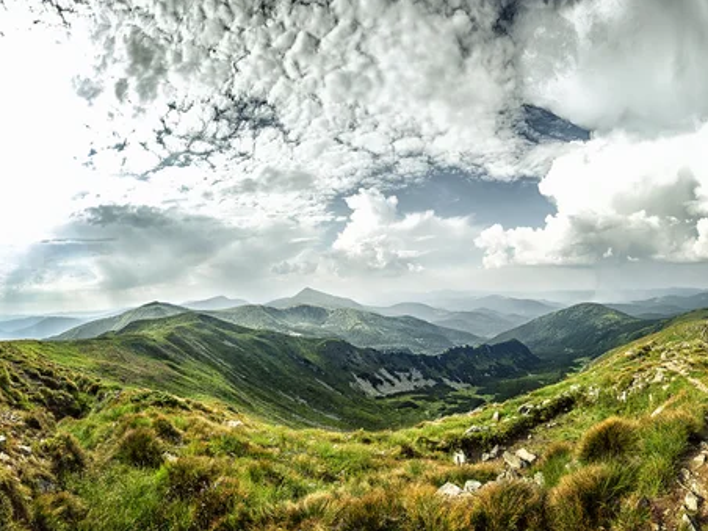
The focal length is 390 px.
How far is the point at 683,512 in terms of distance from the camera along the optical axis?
596cm

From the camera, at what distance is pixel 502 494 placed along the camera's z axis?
7220 mm

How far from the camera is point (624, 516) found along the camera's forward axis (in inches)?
245

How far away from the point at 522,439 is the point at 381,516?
578 inches

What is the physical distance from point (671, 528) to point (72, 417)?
28.0 meters

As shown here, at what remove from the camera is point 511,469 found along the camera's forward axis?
10631 millimetres

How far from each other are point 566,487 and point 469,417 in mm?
20550

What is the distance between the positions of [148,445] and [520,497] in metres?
11.8

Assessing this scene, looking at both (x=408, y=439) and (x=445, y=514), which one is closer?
(x=445, y=514)

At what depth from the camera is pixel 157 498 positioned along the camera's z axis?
948cm

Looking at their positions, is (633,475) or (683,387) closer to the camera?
(633,475)

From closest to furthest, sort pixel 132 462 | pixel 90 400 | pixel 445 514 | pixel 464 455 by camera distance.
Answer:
1. pixel 445 514
2. pixel 132 462
3. pixel 464 455
4. pixel 90 400

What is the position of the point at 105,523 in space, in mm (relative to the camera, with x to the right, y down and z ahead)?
(-4977, 5303, 8585)

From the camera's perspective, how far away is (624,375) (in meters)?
24.6

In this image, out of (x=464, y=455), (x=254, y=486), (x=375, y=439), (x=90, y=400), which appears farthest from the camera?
(x=90, y=400)

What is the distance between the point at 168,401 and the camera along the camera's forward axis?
26194 millimetres

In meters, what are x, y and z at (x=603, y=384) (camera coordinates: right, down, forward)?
(16.40, 7.78, 23.63)

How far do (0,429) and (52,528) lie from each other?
8402 millimetres

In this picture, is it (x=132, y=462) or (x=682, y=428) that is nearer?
(x=682, y=428)

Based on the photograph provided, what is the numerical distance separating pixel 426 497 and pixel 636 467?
4.38m

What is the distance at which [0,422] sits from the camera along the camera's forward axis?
1603cm

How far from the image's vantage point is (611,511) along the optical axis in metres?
6.52

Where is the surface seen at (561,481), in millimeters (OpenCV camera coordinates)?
(4146, 4280, 7263)
